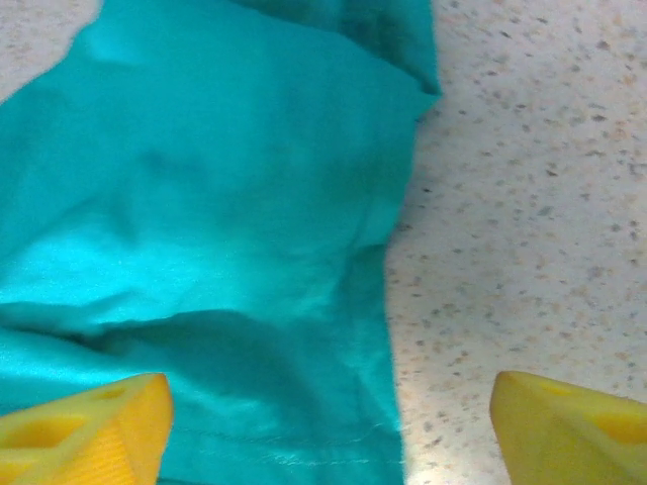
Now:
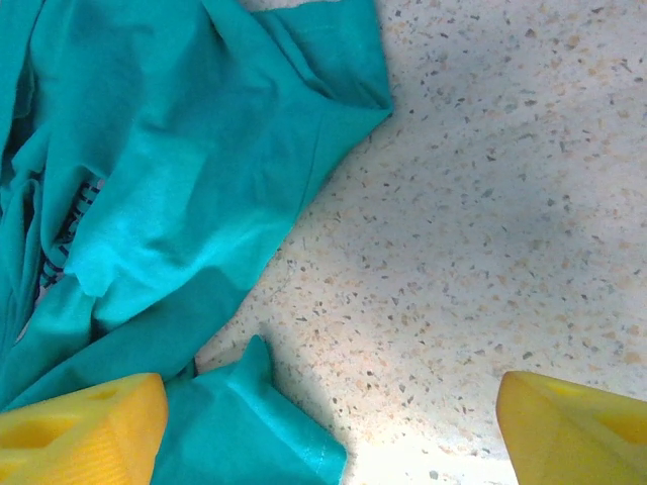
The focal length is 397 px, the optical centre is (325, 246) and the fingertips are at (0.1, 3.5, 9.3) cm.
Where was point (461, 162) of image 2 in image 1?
[517, 174]
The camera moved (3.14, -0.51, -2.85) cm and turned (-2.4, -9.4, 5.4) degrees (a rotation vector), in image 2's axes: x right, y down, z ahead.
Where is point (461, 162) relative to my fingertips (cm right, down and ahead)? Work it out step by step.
Same point in image 1: (517, 174)
Lens distortion: small
With the camera's turn undone = (517, 174) rotated by (2.4, 9.4, -5.4) degrees = (598, 125)
Disparity in x = 598 - 461 = 137 px
Pixels from centre = 598 - 325 = 273 px
Depth = (focal length * move right - pixels from centre * move ahead) / disparity = (397 * 3.14 - 273 * (-2.85)) / 137 = (1246.58 - (-778.05)) / 137 = 2024.63 / 137 = 14.8 cm
Right of the camera = (x - centre x) * depth / focal length = (461 - 325) * 14.8 / 397 = 5.1 cm
Down from the camera = (y - centre y) * depth / focal length = (162 - 246) * 14.8 / 397 = -3.1 cm
Offset = (right, down, depth) - fingertips = (5.1, -3.1, 14.8) - (0.1, 3.5, 9.3) = (5.0, -6.6, 5.5) cm
If I closed now, would that point be between the fingertips? no
